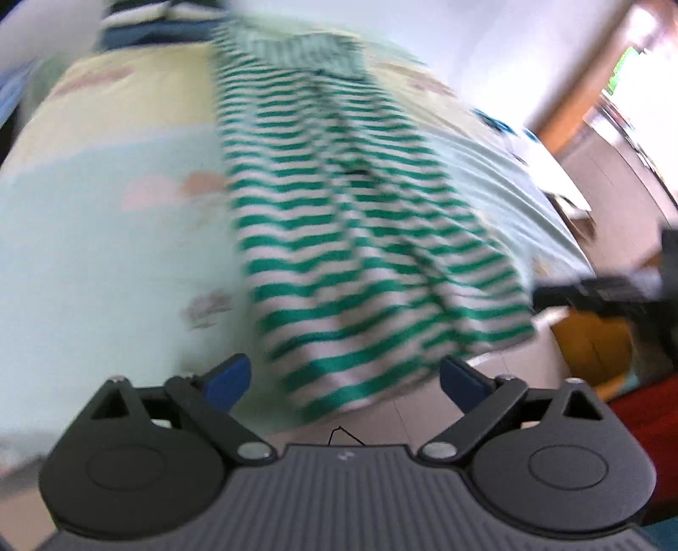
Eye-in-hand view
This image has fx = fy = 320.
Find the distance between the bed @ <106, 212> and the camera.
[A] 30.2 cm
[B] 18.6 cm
[B] 18.6 cm
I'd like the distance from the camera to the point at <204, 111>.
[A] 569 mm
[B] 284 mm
[B] 284 mm
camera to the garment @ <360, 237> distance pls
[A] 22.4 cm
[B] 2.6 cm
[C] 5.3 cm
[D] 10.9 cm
[A] 22.4 cm
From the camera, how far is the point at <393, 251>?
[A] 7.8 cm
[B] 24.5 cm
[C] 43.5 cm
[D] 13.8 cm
[B] 24.5 cm
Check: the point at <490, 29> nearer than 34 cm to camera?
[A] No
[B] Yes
[A] No
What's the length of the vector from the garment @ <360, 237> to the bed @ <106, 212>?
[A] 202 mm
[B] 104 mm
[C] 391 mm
[A] 202 mm
